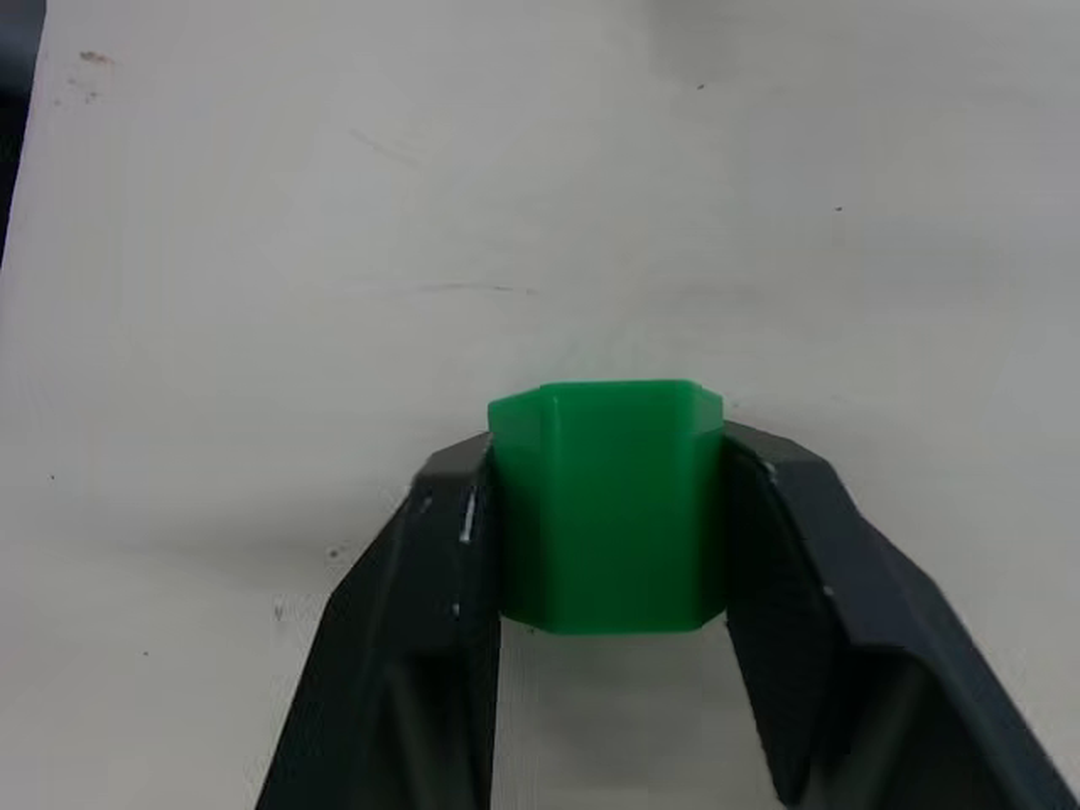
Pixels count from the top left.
Q: Does the green block measure less than 4.7 centimetres from side to side? (Y/N)
A: Y
Q: How far does the green block lie from the point of view of this shot? [cm] Number only.
A: 7.8
